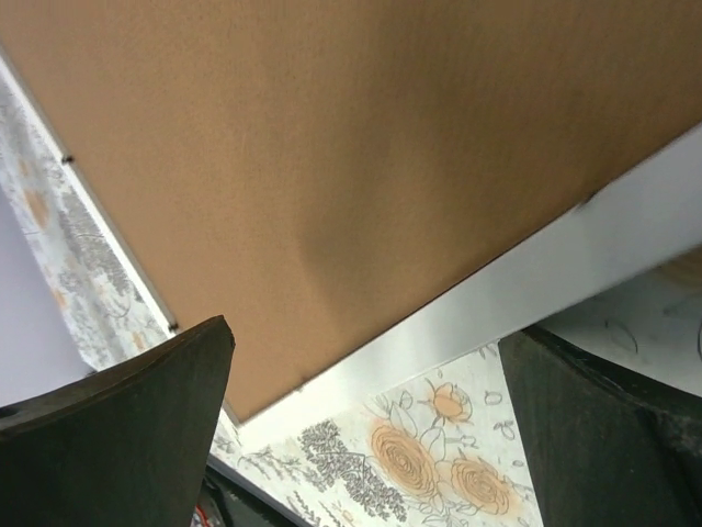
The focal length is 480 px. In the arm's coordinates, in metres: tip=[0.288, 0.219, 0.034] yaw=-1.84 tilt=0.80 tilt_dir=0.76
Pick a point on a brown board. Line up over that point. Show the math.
Brown board: at (329, 147)
Going straight down, the gripper lands at: (405, 300)
Offset right in the picture ≈ -0.034 m
Offset up in the picture ≈ 0.047 m
Picture right, in the arm's axes = (cos(yaw), sin(yaw)) = (cos(-1.84), sin(-1.84)) = (-0.266, -0.964)
Picture up, in the arm's axes = (-sin(yaw), cos(yaw)) = (0.964, -0.266)
Move = offset right × picture right + offset up × picture up = -0.034 × (-0.266, -0.964) + 0.047 × (0.964, -0.266) = (0.054, 0.020) m
Target = tip + move = (0.288, 0.219) + (0.054, 0.020) = (0.342, 0.239) m
Distance to move = √(0.054² + 0.020²) = 0.058 m
Lined up already (within 0.02 m)? 0.058 ≥ 0.02, so no
